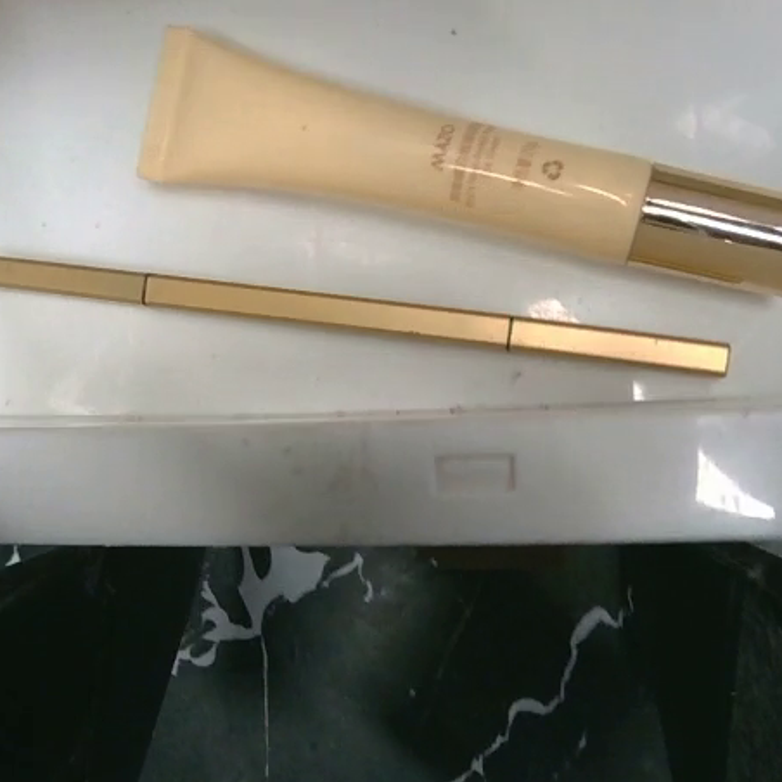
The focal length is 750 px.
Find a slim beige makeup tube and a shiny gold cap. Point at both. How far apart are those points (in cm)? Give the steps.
Slim beige makeup tube: pixel (256, 127), depth ≈ 14.5 cm
Shiny gold cap: pixel (730, 234), depth ≈ 13.2 cm
Difference across the image ≈ 9.0 cm
Depth difference = 14.5 − 13.2 = 1.3 cm
Total distance = √(difference across the image² + depth difference²) = √(9.0² + 1.3²) = 9.1 cm
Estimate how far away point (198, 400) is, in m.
0.157
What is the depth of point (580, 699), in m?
0.155
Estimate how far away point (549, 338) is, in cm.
14.6
